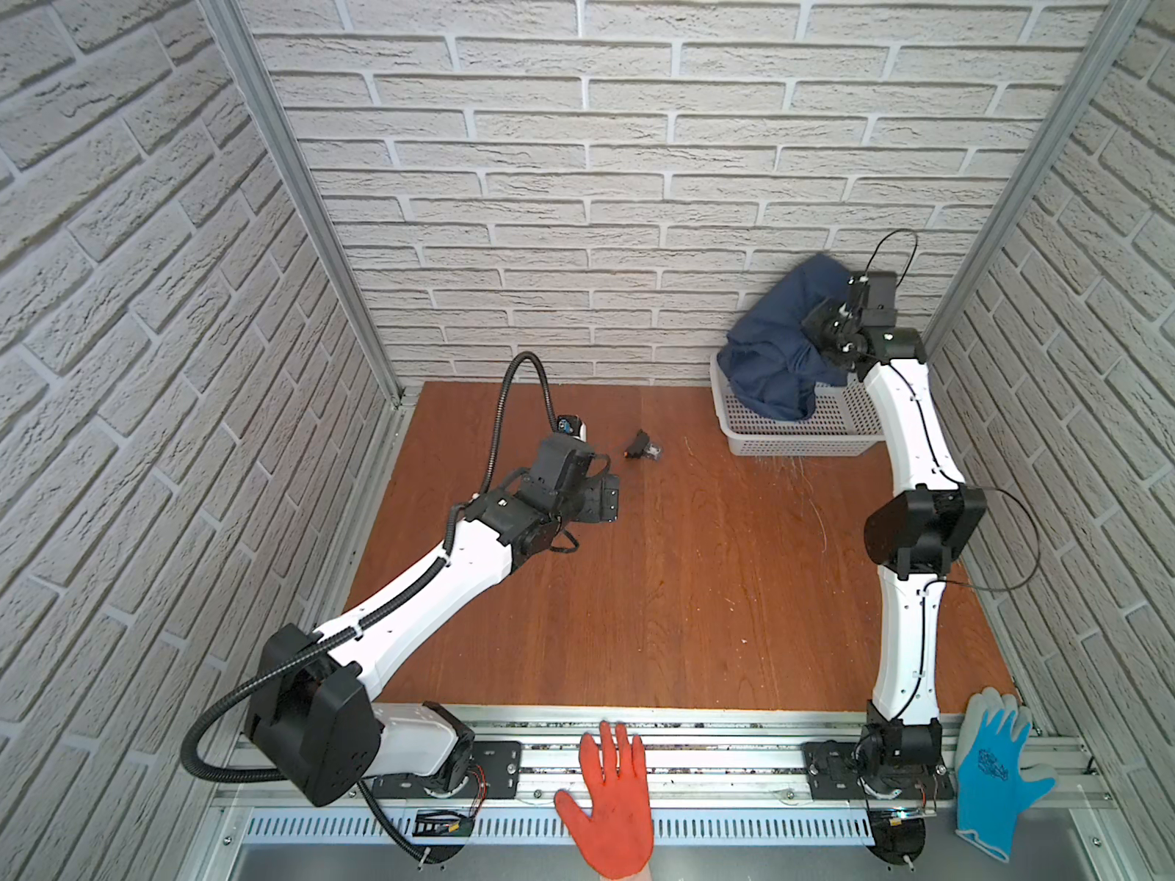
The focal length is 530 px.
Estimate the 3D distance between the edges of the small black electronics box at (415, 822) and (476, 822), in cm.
9.3
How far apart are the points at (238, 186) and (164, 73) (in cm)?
15.0
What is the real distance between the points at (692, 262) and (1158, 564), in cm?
82.9
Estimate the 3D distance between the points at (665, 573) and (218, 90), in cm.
98.3
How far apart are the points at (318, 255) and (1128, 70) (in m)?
1.285
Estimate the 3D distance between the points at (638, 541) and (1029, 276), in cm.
81.4
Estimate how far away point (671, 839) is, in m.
0.711
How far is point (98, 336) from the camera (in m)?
0.547
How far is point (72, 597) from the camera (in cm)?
53.0
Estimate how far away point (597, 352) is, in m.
1.198
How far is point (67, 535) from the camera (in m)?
0.524
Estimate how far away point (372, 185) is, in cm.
91.5
